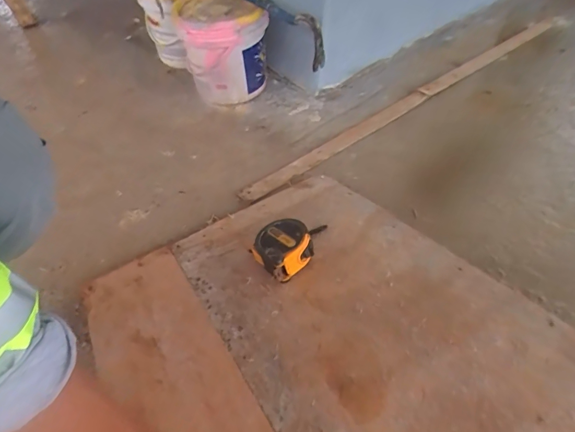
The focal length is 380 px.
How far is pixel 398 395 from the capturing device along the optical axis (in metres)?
0.38

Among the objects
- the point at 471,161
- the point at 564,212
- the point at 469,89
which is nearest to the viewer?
the point at 564,212

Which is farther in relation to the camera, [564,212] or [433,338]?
[564,212]

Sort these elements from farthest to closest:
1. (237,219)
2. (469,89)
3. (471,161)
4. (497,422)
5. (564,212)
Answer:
(469,89) → (471,161) → (564,212) → (237,219) → (497,422)

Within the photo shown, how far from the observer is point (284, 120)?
878mm

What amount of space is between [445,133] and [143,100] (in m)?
0.72

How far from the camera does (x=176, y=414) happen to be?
1.305ft

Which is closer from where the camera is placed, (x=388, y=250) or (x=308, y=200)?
(x=388, y=250)

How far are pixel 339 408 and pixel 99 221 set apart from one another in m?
0.52

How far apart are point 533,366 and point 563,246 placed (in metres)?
0.37

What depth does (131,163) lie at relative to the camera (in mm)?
782

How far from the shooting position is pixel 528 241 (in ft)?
2.19

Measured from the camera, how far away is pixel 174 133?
828 mm

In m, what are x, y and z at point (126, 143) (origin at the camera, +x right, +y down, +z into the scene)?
(-0.352, -0.159, 0.823)

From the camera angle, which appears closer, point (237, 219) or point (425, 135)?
point (237, 219)

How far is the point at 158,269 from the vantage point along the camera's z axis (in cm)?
57.3

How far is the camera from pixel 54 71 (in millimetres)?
1027

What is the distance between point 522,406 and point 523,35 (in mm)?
1160

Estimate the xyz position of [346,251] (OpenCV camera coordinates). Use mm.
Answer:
(84, 51, 552)

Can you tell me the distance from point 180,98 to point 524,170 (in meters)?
0.75

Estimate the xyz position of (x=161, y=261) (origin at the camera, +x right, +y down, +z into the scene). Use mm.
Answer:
(-197, 71, 589)

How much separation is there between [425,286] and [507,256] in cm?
26.9

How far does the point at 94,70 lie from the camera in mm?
1037
